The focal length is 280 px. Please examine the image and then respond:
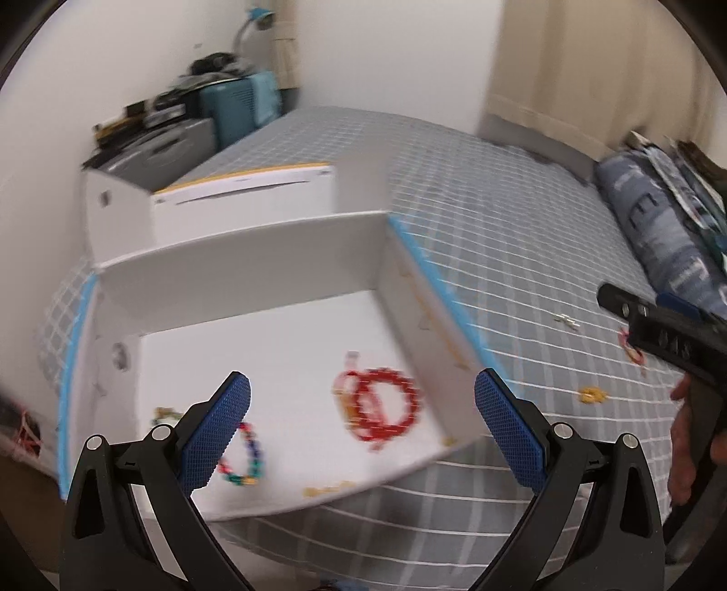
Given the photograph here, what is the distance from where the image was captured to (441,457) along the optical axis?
238 mm

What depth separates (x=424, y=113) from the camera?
99.0 centimetres

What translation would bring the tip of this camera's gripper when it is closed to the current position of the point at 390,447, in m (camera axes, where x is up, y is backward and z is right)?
(-0.109, -0.110, 0.027)

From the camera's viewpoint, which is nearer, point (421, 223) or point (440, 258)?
point (440, 258)

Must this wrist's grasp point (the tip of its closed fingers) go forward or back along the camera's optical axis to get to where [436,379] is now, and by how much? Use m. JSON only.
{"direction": "forward", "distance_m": 0.130}

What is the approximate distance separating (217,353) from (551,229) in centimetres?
80.4

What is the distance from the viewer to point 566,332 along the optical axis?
358 millimetres

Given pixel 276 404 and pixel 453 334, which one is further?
pixel 276 404

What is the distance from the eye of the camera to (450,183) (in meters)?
0.708

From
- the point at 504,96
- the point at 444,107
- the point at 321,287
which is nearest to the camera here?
the point at 321,287

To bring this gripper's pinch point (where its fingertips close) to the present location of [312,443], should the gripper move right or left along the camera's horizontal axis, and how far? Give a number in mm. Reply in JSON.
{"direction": "left", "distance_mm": 46}

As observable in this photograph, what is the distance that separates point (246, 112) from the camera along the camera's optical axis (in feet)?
2.745

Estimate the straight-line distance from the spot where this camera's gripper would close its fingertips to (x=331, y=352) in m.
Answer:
0.180

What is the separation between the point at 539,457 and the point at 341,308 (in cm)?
30.1

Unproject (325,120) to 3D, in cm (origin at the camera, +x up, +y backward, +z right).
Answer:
(70.9, -94.9, -14.5)

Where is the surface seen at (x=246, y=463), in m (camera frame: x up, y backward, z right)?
(-0.154, -0.212, -0.108)

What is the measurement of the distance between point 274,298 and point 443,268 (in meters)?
0.263

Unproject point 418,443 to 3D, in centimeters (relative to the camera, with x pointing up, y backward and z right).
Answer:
(-14.3, -24.5, 5.6)

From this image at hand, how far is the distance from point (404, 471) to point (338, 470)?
0.063 metres

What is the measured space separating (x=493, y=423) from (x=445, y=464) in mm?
189

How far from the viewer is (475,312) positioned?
0.370 metres

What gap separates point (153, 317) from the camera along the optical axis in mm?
267

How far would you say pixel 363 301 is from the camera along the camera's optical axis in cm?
35.8

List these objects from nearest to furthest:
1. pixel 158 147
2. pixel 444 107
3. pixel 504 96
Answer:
pixel 158 147, pixel 504 96, pixel 444 107

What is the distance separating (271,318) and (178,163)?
2.364 feet

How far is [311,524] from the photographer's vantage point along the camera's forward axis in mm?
185

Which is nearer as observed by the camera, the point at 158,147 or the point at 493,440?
the point at 493,440
